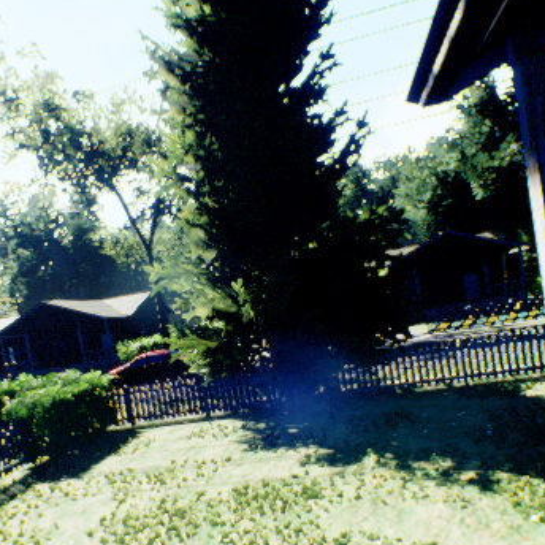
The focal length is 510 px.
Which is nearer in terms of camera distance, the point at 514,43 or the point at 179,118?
the point at 514,43

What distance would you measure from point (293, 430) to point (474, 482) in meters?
5.34

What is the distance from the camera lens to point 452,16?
10.5ft

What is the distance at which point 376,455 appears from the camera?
906cm

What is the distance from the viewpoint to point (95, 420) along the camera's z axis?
1548cm

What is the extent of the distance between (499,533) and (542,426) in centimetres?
449

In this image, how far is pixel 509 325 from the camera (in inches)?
1085

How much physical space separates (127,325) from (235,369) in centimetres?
3396

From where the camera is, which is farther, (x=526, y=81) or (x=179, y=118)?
(x=179, y=118)

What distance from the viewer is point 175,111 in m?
13.5

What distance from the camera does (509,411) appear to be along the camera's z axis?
10988 mm

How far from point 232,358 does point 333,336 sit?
289 cm

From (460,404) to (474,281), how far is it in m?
35.8

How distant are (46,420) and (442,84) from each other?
1143cm

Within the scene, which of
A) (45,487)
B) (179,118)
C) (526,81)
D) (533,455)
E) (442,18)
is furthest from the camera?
(179,118)

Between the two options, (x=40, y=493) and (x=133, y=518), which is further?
(x=40, y=493)

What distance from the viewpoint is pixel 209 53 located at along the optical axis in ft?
43.8

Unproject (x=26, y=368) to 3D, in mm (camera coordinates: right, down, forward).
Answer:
(-22913, 8980, 44332)

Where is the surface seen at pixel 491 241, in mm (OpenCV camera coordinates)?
(16374, -1985, 40699)

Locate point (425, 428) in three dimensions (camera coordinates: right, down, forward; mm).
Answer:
(3130, 3292, 10516)

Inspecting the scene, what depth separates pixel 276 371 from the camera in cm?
1203

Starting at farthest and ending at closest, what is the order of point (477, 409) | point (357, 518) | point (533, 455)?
point (477, 409), point (533, 455), point (357, 518)

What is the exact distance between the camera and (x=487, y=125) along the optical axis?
55676 millimetres
